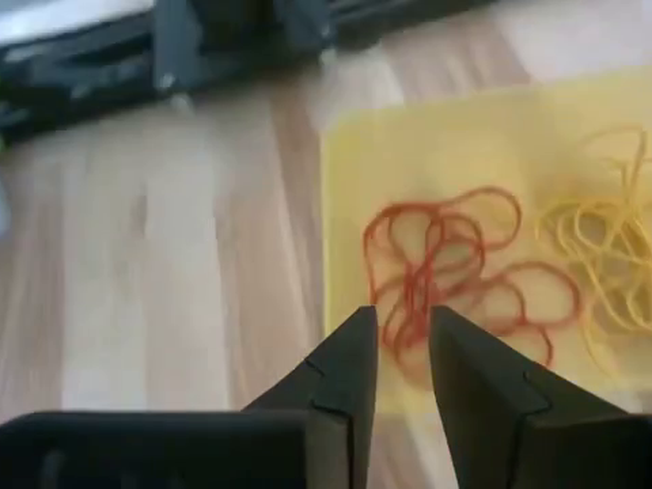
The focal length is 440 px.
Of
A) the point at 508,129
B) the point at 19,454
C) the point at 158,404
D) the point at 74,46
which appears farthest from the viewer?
the point at 74,46

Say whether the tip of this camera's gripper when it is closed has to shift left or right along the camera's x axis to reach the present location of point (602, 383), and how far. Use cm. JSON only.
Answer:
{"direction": "right", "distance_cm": 9.9}

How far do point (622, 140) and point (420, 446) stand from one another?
0.194 meters

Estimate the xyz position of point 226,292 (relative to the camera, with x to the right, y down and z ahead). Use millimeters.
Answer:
(-53, 26, 241)

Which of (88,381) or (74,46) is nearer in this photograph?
(88,381)

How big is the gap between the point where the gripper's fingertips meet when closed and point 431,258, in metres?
0.120

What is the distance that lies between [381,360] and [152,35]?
287 mm

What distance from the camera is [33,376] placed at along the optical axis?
9.56 inches

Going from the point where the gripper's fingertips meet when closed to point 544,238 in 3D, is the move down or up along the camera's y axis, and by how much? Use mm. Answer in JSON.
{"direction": "up", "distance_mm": 22}

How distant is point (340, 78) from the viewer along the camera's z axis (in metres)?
0.301

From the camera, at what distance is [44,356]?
24.7 cm

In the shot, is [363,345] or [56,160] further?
[56,160]

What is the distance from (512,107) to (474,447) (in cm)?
23.4

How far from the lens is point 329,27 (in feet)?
0.952

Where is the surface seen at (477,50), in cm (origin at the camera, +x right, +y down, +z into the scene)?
(10.1, -12.8, 28.6)

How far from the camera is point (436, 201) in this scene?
23.8 cm

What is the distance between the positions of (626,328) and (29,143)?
396 millimetres

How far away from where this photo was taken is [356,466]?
0.221 ft

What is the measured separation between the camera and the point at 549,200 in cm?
22.3

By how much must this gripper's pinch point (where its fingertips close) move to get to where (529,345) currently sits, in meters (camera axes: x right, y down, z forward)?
(0.072, 0.026, 0.084)

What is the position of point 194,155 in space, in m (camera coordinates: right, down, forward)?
(-0.084, -0.058, 0.295)

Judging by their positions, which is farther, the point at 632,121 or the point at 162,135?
the point at 162,135

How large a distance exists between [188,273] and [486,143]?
0.606 feet

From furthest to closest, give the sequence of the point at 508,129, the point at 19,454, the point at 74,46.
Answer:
the point at 74,46 → the point at 508,129 → the point at 19,454

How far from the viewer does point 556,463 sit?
4.9 cm

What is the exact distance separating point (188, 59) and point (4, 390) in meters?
0.222

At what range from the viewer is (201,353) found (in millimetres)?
227
